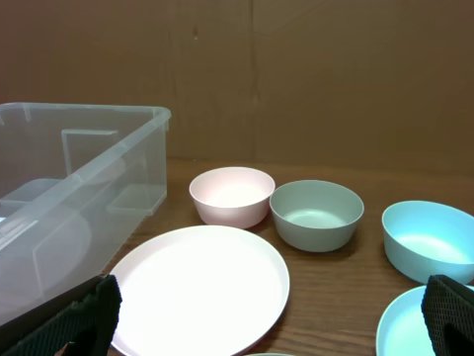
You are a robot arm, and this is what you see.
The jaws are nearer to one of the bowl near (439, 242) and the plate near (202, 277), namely the plate.
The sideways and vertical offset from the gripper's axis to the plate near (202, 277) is 72 mm to the left and 177 mm down.
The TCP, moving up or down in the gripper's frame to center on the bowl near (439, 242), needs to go 170 mm down.
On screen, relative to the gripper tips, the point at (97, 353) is lower.
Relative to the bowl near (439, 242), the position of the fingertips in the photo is lower.
